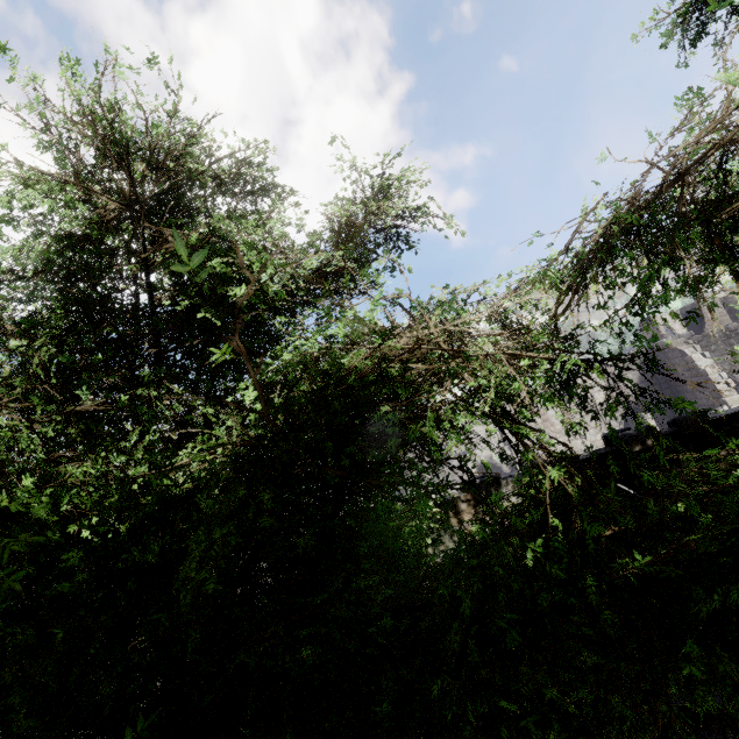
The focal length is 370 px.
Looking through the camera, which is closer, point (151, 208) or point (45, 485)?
point (45, 485)

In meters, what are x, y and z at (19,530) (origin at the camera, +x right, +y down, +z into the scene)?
(-2.22, 1.01, 2.36)

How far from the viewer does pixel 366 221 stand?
5.69m

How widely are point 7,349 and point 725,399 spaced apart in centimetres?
2641

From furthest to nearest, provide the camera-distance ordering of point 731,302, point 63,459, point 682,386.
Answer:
point 731,302 > point 682,386 > point 63,459

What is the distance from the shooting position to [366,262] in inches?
230

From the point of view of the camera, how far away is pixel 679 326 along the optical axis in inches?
1751

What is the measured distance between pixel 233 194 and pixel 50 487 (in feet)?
17.1

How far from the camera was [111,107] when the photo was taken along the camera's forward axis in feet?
9.11

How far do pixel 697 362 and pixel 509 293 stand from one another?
20568 millimetres

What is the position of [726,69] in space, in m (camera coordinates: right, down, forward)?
(1.54, -1.30, 1.60)

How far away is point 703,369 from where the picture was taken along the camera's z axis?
1940 centimetres

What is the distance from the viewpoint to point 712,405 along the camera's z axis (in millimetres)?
19861

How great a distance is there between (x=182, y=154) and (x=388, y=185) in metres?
2.97

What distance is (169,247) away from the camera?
12.4 ft

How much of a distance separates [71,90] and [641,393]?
4.27 meters

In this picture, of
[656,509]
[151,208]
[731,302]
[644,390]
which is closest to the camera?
[644,390]

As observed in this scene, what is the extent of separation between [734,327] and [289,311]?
98.2 ft

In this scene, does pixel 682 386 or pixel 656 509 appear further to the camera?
pixel 682 386

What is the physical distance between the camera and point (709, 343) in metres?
23.5

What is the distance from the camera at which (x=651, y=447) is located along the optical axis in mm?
7067

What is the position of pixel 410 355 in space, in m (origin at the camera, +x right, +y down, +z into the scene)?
(0.26, -0.09, 2.35)

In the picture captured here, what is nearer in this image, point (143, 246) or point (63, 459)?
point (63, 459)
